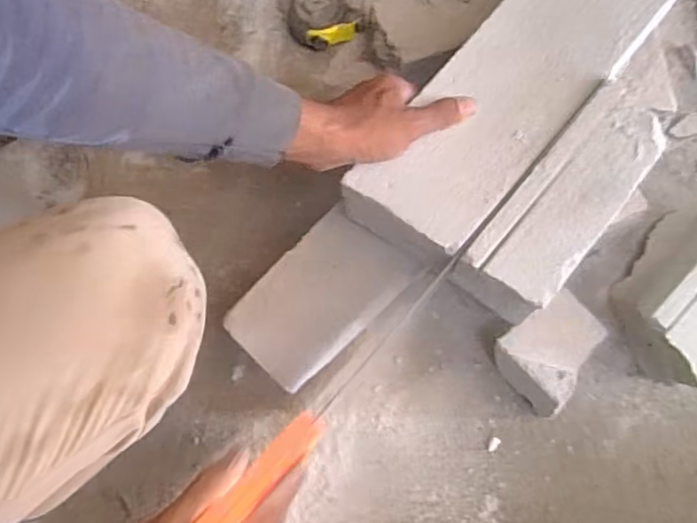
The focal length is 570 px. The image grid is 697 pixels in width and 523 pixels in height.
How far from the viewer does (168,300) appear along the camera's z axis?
33.5cm

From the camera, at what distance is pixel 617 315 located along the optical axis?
632mm

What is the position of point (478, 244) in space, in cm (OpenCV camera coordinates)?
(10.7, -1.4, 47.2)

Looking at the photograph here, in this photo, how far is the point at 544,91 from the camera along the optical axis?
20.46 inches

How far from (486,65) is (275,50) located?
308 mm

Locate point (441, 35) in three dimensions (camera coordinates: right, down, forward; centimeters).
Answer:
(10.6, -25.9, 65.3)

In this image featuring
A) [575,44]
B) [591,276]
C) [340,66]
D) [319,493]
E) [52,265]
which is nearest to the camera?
[52,265]

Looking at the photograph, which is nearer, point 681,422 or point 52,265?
point 52,265

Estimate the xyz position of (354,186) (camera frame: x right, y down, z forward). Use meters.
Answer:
(0.005, -0.065, 0.494)

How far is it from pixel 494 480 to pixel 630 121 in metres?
0.373

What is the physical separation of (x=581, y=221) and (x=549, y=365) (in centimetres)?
15.2

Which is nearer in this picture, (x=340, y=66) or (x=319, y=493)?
(x=319, y=493)

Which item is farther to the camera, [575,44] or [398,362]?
[398,362]

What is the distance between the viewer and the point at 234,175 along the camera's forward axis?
652 mm

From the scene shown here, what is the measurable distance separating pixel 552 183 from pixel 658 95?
0.922 feet

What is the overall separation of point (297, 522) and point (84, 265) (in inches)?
15.02

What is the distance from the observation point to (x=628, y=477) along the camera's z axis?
597 mm

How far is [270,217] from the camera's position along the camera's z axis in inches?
25.91

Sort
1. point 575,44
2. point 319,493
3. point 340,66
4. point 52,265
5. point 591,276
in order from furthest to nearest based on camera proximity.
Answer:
point 340,66
point 591,276
point 319,493
point 575,44
point 52,265

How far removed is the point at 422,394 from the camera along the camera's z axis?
2.016 feet

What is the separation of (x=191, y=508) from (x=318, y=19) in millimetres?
562

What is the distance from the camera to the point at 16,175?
23.72 inches

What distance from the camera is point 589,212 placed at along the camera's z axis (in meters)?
0.480
